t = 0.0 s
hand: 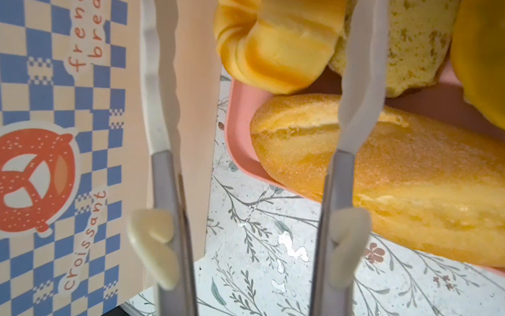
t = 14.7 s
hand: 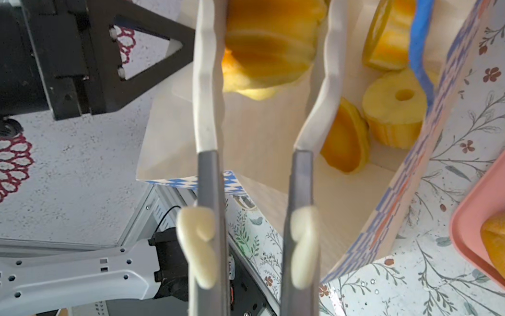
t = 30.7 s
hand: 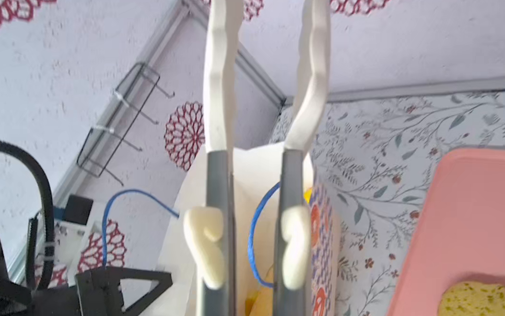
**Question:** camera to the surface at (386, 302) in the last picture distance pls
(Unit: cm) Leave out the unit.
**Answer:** 48.2

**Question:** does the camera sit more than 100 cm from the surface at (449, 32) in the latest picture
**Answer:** No.

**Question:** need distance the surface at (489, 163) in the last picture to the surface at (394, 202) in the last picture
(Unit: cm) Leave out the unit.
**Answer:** 14.9

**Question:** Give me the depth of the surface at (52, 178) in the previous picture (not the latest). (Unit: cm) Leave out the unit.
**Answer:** 63.5

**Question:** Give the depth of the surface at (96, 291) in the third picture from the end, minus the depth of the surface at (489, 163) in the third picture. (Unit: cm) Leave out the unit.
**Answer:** -26.9

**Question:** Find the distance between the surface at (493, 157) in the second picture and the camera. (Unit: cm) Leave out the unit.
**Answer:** 34.1

